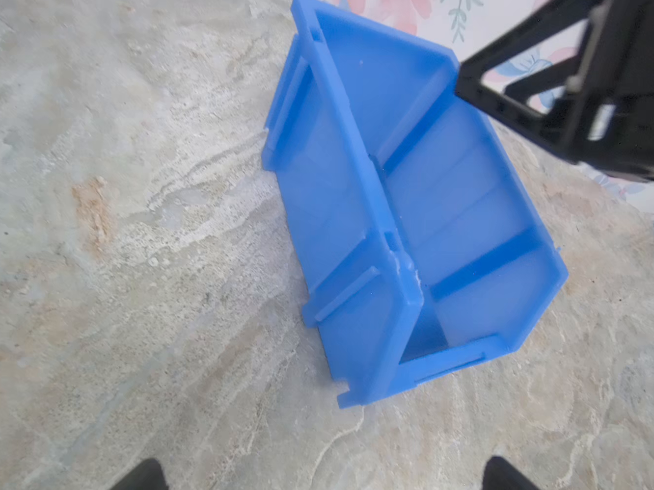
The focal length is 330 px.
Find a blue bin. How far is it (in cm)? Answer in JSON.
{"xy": [434, 269], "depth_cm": 30.7}
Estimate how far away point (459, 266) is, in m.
0.284
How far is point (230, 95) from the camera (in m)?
0.308
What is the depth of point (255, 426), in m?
0.207
